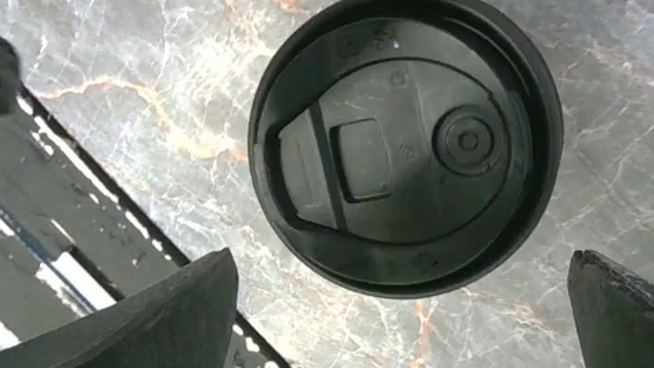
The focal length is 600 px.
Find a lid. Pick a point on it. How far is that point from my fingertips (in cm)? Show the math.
Where the fingertips would meet: pixel (401, 263), depth ≈ 15.0 cm
Lid: pixel (404, 123), depth ≈ 15.3 cm
Ahead = object depth − fingertip depth = 15.3 − 15.0 = 0.3 cm
Right of the fingertips ≈ 0.1 cm
Down from the fingertips ≈ -3.5 cm
Distance = √(ahead² + right² + down²) = √(0.3² + 0.1² + (-3.5)²) = 3.5 cm
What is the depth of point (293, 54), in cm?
15.8
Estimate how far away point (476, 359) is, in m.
0.314
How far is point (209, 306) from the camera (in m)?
0.128
